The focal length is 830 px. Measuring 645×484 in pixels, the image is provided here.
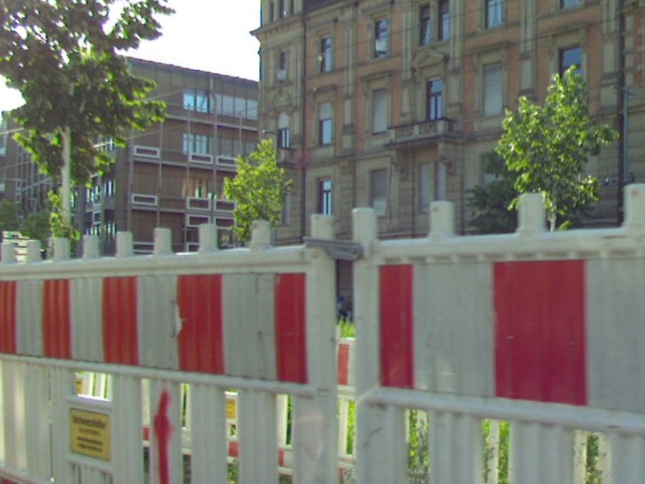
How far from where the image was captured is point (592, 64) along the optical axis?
4.65 ft

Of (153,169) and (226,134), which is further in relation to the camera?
(226,134)

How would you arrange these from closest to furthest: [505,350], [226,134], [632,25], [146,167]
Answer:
[632,25], [146,167], [505,350], [226,134]

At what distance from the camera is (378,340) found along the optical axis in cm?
1852

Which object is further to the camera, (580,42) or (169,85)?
(169,85)

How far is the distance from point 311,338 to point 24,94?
10481 mm

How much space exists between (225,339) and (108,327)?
5.81 m

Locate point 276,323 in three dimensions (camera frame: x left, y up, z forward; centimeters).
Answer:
(125, -230, 2418)

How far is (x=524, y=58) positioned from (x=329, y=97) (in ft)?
142

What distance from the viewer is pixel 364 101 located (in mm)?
42480

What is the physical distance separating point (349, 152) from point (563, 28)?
4139 centimetres

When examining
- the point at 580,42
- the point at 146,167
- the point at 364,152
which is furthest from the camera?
the point at 364,152

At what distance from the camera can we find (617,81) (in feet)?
4.57

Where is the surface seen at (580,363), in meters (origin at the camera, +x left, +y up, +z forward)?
(-4.37, -2.00, 13.59)

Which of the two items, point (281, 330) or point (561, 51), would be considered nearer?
point (561, 51)

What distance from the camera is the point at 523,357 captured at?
1473 centimetres

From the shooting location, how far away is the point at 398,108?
40.6m

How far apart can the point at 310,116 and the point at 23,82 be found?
36894mm

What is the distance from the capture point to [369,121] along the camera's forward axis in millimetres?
42152

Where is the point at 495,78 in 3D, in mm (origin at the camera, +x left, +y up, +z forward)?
(-341, 308, 1599)

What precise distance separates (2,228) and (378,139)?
41.9 meters

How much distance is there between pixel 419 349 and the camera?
16.2m

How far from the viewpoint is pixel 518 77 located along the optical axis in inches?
59.3
